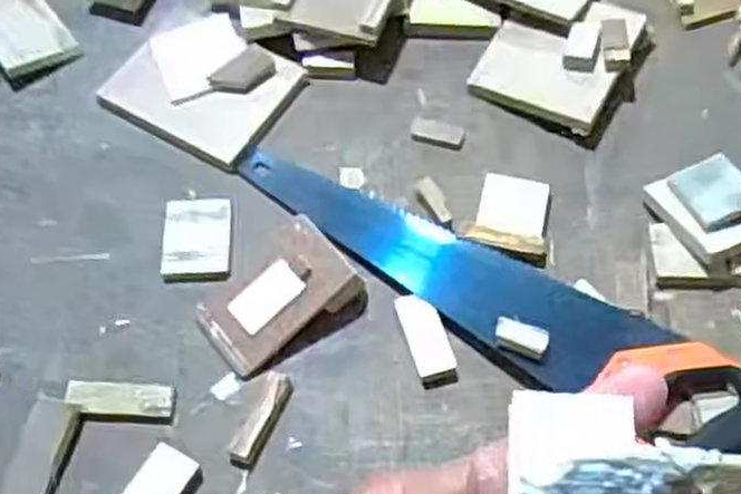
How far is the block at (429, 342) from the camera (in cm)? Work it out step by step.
Edges: (411, 295), (442, 385)
Physical span ≈ 8.2 cm
Span in pixels = √((442 − 411)² + (385 − 295)²) = 95 px
Focal length ≈ 890 px
Distance from the camera = focal length × physical span / span in pixels = 890 × 8.2 / 95 = 76.8 cm
